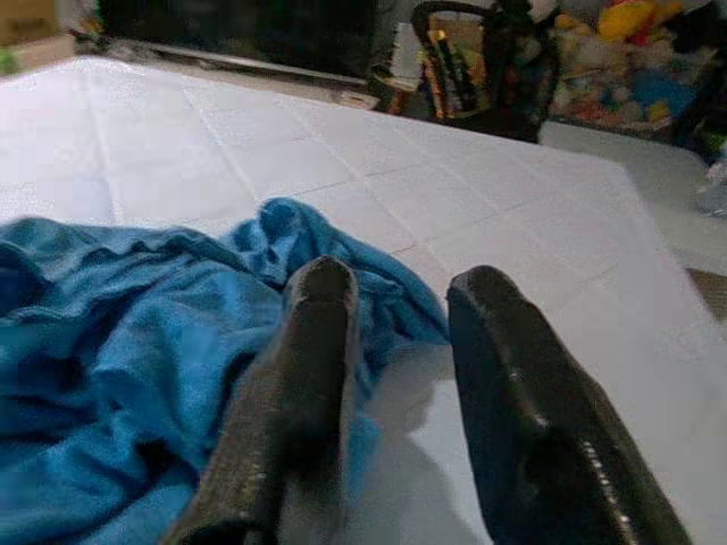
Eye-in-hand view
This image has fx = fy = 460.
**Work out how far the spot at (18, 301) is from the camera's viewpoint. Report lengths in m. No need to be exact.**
I'd say 0.18 m.

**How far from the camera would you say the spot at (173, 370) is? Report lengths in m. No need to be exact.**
The spot at (173, 370) sits about 0.16 m away.

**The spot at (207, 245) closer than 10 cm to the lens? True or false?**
false

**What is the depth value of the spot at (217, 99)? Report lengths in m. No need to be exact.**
0.60 m.

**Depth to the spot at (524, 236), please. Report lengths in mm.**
The spot at (524, 236) sits about 437 mm away.

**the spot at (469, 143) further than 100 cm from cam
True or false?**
false

